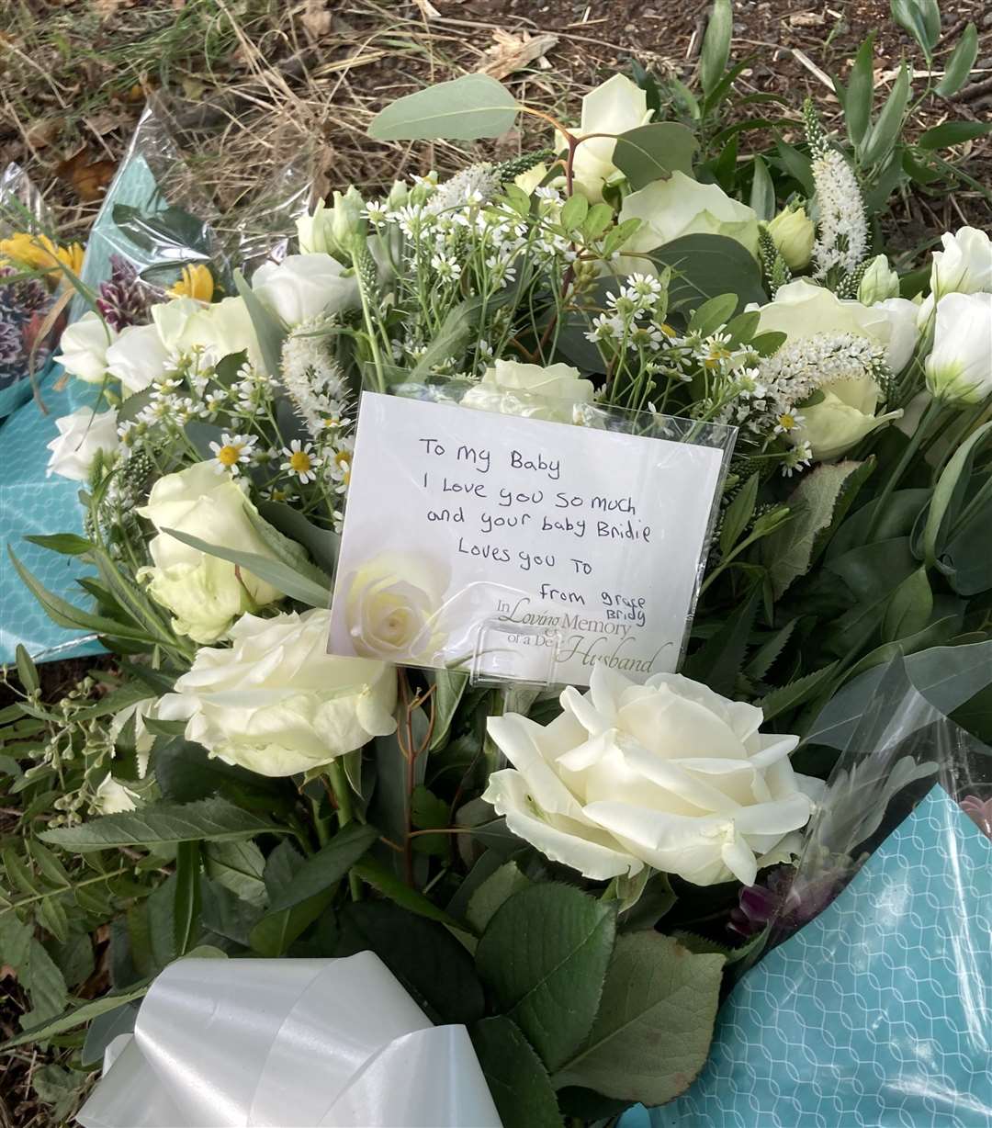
Estimate how far from the lens the eucalyptus leaf located at (448,112) is. Answer in m. A rough figure will do. Just the number.
0.58
I want the one farther from the camera, the white rose located at (652,781) or the green leaf located at (163,826).
green leaf
When you look at this photo, can you tell me which of the two, the spot at (796,654) or the spot at (56,277), is positioned farther away from the camera that took it?
spot at (56,277)
What's the z-distance of the clear plastic card holder located at (524,533) from the camera? Answer in m. A rough figure will do. Just the number.
0.48
From the white rose located at (652,781), how far is the green leaf located at (163,826)? Answer in m. A rough figure will do. Just the number.
0.17
If I'm looking through this camera, how far away is the spot at (122,943)? Answer in m. A rough figure will do. Just the number.
0.55
What is the distance between the camera and the spot at (273,496)? Answer in m. A rough figure will do. Just the number.
0.53
